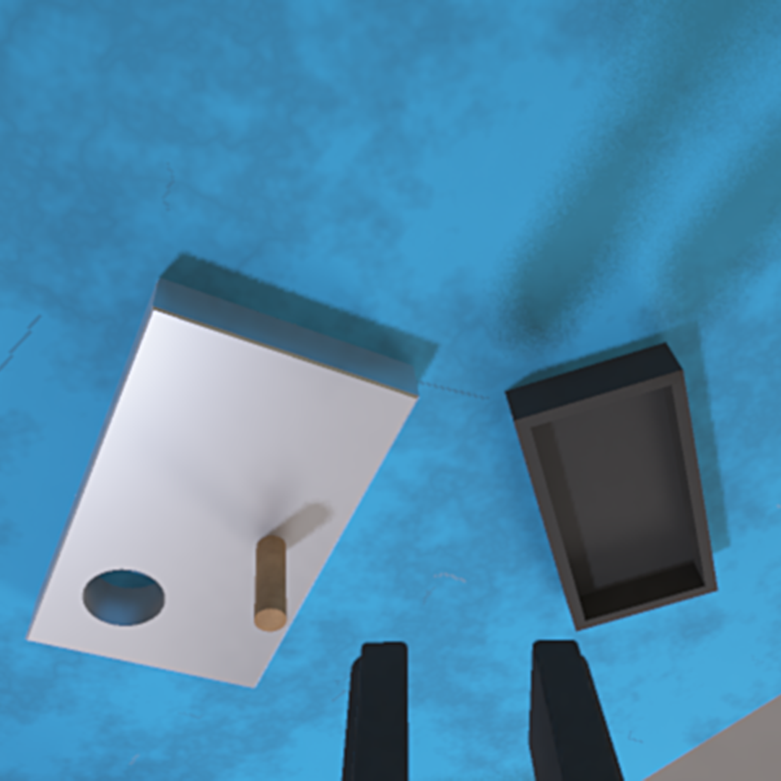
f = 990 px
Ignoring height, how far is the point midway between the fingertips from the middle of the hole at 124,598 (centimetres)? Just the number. 7.2
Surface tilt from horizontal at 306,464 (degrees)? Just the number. 0
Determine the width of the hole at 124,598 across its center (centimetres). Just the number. 1.7
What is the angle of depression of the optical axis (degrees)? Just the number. 56
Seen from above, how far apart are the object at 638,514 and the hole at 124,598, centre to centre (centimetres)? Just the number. 11.0
